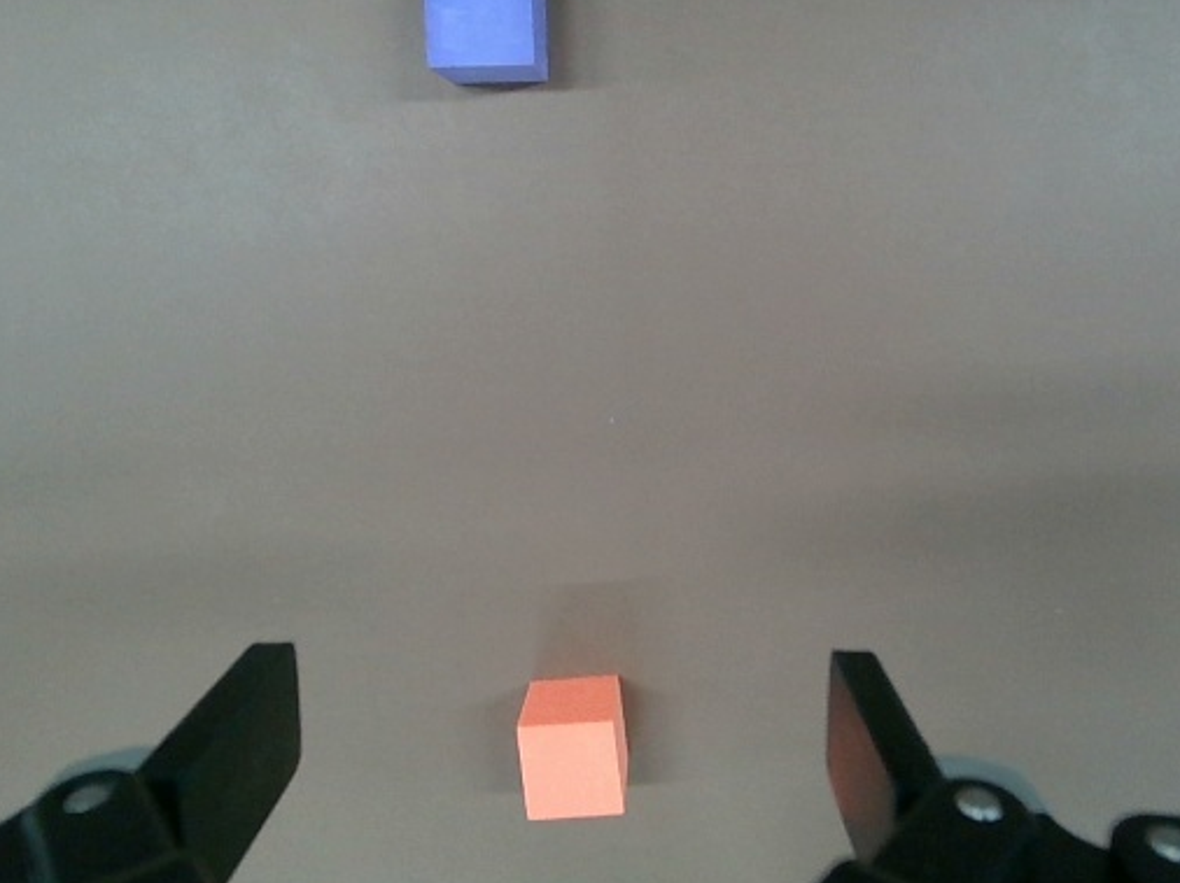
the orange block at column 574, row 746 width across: 68 mm.
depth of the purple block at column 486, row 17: 492 mm.
